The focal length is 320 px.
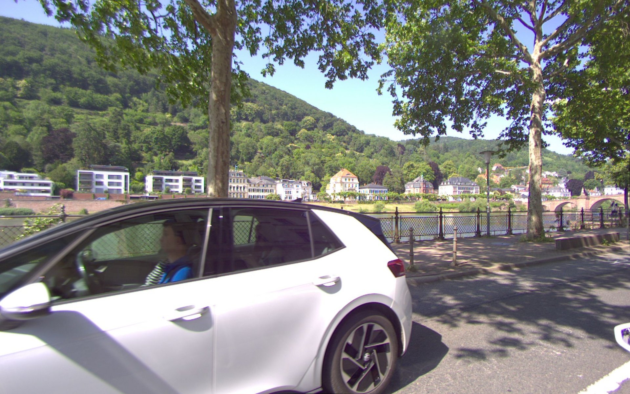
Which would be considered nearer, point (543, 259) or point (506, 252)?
point (543, 259)

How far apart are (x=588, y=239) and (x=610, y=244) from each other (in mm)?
567

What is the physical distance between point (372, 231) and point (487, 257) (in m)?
6.97

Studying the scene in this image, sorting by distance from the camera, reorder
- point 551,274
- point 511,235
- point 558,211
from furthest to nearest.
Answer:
point 558,211 > point 511,235 > point 551,274

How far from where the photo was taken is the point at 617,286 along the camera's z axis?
5808mm

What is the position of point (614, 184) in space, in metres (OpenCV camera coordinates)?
(28.53, -1.43, 31.04)

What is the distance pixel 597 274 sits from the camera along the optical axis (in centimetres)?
674

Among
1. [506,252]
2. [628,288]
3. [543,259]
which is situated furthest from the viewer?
[506,252]

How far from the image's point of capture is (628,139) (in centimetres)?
2404

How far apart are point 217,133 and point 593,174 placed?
39.4 m

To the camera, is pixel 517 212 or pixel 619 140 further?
pixel 619 140

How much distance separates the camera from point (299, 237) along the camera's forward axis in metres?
3.46

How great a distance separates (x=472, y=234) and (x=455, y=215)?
143cm

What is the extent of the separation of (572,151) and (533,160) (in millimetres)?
17327

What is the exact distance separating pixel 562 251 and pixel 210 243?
1038 cm

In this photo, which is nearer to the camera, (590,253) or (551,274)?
(551,274)

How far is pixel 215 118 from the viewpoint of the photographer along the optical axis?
6.72m

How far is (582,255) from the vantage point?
30.7 ft

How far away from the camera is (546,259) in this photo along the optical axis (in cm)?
856

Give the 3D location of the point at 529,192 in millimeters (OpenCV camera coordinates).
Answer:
(8368, -241, 12727)

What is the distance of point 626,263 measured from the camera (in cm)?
798

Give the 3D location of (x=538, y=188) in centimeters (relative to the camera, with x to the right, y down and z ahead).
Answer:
(874, -43, 1276)

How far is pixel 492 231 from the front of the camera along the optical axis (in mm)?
16004
